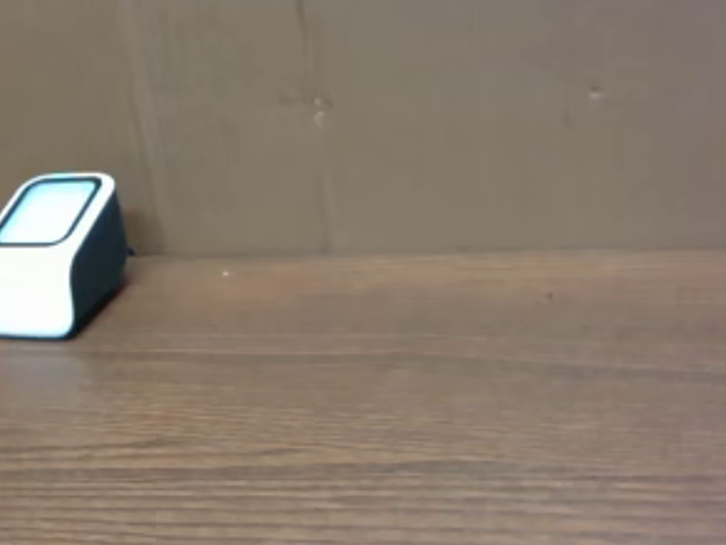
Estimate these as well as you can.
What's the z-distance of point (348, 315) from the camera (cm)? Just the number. 55.6
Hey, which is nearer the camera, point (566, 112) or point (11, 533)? point (11, 533)
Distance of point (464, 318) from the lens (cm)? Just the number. 54.0
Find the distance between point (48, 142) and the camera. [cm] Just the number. 66.6
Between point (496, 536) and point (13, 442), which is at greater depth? point (13, 442)
